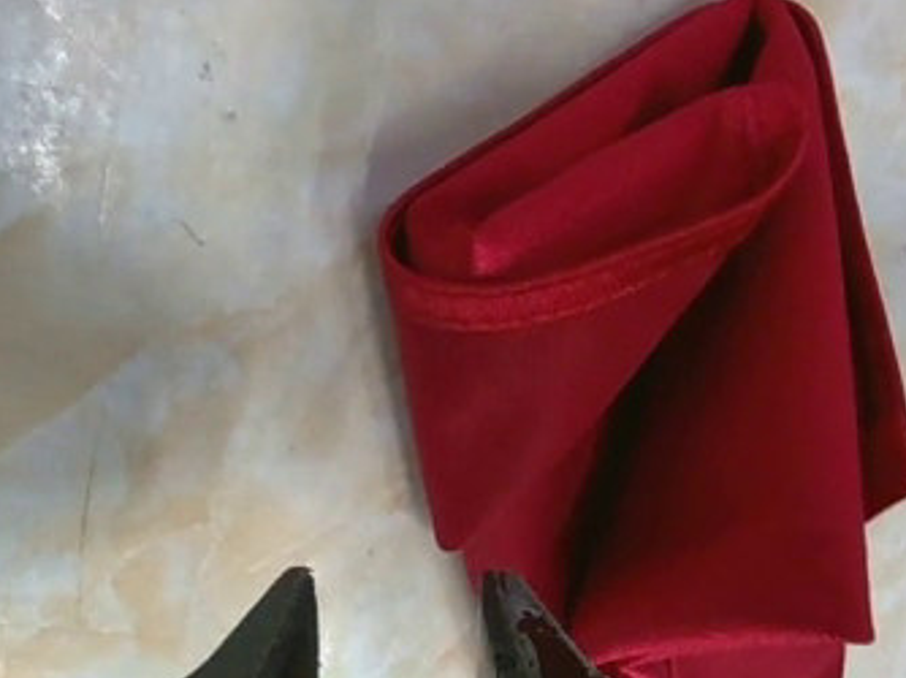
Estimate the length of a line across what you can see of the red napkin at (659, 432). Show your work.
Actual size ~ 7.1 cm
Edges: (428, 487), (895, 377)
Apparent size = sqrt((895 - 428)**2 + (487 - 377)**2) = 480 px
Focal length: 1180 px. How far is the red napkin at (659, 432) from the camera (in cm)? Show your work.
Distance from the camera = focal length * actual size / apparent size = 1180 * 7.1 / 480 = 17.5 cm
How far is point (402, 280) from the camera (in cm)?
15.2
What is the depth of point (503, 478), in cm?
17.2
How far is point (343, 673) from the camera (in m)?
0.21
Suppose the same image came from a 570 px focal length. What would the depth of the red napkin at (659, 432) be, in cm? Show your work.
Distance from the camera = focal length * actual size / apparent size = 570 * 7.1 / 480 = 8.4 cm
